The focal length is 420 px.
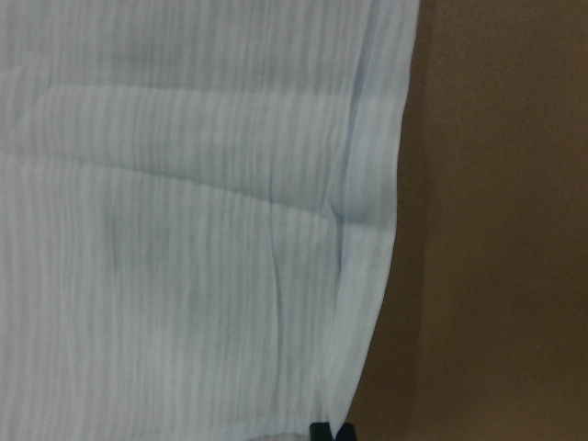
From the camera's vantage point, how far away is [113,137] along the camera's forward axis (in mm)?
155

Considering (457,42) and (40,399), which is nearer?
(457,42)

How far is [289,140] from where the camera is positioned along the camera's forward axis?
0.495ft

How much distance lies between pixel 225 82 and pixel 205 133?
0.02 metres

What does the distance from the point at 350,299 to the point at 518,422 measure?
0.254 ft

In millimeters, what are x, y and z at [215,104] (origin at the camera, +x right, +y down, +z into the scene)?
(-28, -41, 151)

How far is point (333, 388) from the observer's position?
15.9 centimetres

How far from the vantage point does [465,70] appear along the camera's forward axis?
0.480ft

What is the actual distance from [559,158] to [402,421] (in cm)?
11.1

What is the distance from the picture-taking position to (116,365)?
164 millimetres

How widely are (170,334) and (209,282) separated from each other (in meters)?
0.03

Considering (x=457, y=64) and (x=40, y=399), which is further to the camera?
(x=40, y=399)

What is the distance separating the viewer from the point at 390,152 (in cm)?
14.8

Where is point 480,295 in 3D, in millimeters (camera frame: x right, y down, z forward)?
(67, 28, 153)

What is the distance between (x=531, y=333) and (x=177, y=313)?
130mm

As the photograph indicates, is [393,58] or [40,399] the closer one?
[393,58]

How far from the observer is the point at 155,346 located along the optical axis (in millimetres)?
162

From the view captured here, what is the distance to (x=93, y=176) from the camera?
15.7 centimetres

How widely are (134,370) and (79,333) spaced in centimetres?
2.6

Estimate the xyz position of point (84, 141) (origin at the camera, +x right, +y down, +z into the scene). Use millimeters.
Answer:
(-77, -28, 155)

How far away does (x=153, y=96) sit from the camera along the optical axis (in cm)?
15.3
